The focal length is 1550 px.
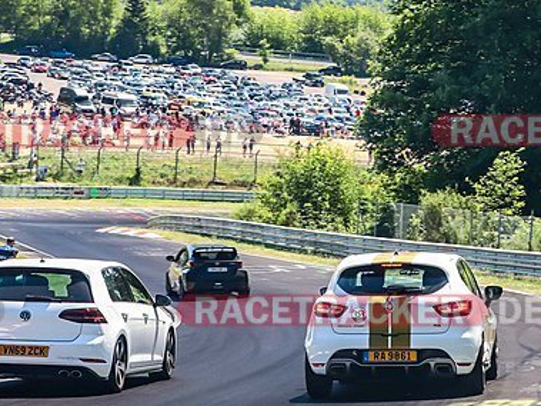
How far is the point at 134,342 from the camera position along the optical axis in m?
18.5

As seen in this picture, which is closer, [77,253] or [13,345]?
[13,345]

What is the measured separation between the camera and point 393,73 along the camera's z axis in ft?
209

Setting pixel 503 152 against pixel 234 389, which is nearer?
pixel 234 389

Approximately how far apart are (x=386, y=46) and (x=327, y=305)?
48141mm

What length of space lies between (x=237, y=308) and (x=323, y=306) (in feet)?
56.9

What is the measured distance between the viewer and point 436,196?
54113 millimetres

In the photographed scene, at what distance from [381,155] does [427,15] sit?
6.18 m

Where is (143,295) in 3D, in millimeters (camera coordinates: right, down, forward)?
(-1561, 1132, 19276)

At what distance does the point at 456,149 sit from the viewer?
6171 centimetres

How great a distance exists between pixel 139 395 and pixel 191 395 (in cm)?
59

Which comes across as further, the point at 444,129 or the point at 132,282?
the point at 444,129

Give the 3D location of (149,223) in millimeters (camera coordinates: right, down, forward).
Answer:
(-5555, 944, 71720)

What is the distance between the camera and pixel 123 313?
18081 mm

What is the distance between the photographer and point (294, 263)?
52162mm

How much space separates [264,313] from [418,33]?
32.1 meters

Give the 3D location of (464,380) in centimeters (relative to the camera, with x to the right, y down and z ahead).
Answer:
(225, 206, 1797)

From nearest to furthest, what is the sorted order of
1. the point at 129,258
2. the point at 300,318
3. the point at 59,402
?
the point at 59,402, the point at 300,318, the point at 129,258

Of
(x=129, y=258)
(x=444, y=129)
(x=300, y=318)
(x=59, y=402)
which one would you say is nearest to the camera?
(x=59, y=402)

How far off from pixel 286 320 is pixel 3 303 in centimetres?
1360

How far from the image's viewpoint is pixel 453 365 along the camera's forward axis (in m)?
17.1

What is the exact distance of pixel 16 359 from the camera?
17229 mm

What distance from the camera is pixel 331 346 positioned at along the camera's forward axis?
17078 mm
